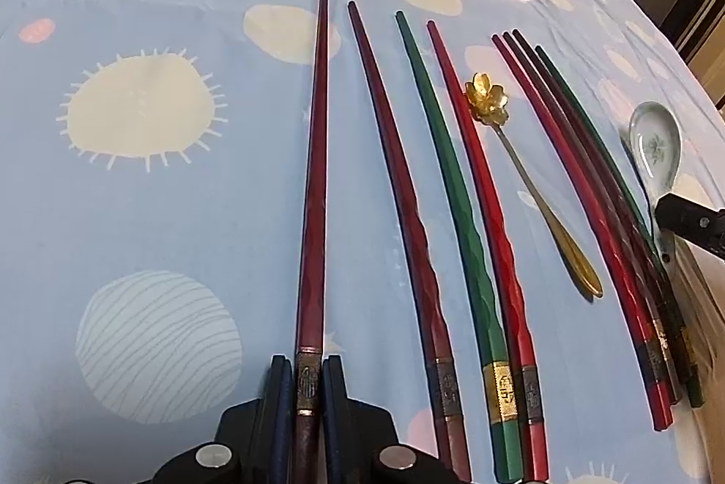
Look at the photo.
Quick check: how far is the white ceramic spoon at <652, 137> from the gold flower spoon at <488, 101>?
approx 12.9 centimetres
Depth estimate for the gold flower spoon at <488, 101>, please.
Its depth is about 19.7 centimetres.
